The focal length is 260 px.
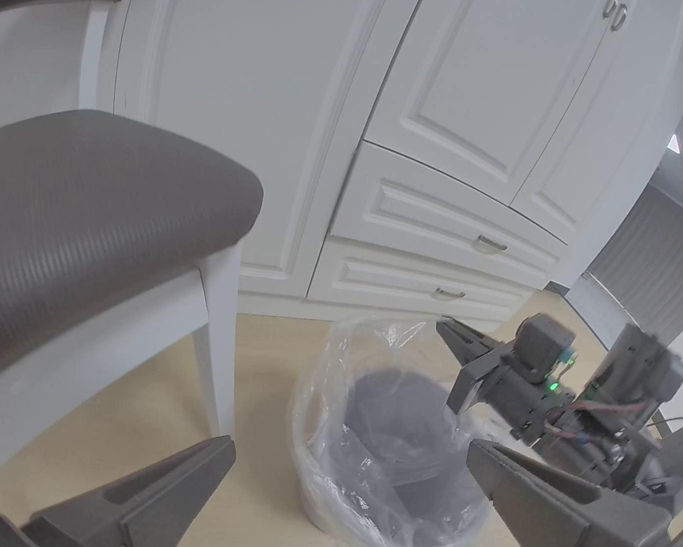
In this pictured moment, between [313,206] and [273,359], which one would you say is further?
[273,359]

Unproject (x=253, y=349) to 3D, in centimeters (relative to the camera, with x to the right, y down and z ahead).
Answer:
(-19.9, 16.6, 54.3)

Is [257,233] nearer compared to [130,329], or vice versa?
[130,329]

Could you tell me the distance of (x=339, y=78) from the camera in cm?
35.1

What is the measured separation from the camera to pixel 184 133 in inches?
13.77

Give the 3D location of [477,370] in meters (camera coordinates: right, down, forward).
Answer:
(0.118, 0.080, 0.195)

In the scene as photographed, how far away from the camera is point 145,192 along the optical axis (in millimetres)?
83

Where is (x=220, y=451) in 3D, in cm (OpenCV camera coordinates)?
(-4.5, 6.3, 7.5)

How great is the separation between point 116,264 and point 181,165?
0.221ft

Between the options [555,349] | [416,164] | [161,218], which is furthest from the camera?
[416,164]

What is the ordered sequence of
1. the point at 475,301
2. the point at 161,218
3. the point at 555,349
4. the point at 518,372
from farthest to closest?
the point at 475,301 > the point at 518,372 > the point at 555,349 > the point at 161,218

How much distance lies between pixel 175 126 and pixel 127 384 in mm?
458

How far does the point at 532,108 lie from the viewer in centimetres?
41.3

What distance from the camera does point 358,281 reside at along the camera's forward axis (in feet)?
2.013

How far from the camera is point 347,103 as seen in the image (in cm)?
37.7

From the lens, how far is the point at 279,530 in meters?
0.273

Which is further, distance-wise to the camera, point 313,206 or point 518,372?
point 313,206

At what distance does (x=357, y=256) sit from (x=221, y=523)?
21.97 inches

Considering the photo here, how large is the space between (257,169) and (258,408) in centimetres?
42.9

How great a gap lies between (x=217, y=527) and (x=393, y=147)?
68.1 cm

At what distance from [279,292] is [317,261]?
4.58 inches

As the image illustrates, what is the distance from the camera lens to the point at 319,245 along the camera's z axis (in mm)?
529

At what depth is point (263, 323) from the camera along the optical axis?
0.614 metres
